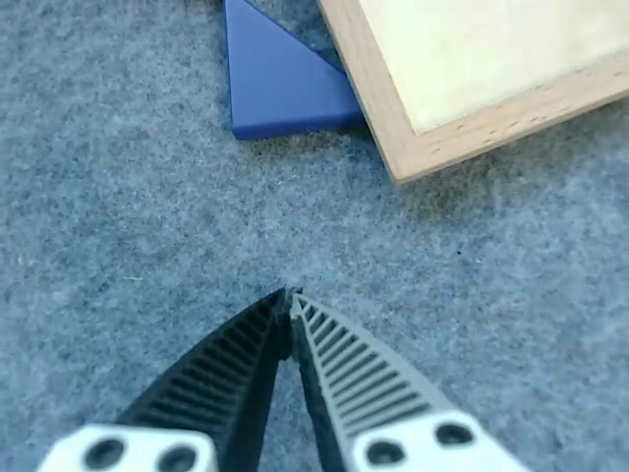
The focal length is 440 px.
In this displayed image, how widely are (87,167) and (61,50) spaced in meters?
0.043

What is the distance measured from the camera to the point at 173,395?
0.285 ft

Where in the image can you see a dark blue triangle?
(276, 80)

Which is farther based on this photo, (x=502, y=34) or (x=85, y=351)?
(x=85, y=351)

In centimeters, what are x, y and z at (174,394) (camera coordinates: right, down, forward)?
(-2.8, 3.1, 8.7)

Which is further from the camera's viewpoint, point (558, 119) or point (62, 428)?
point (62, 428)

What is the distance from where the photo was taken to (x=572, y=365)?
12.0 centimetres

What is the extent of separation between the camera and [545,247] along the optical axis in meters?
0.123

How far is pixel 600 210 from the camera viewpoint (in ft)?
0.396

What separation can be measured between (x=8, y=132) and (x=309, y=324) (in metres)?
0.130

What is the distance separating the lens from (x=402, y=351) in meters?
0.128

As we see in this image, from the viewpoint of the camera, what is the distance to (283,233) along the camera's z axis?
137 mm

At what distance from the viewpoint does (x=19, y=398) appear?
0.493 feet

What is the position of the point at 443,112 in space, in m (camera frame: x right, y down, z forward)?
(0.035, -0.034, 0.123)

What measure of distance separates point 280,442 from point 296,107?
0.098 m

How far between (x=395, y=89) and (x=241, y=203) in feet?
0.187

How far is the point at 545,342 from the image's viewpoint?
12.1 centimetres
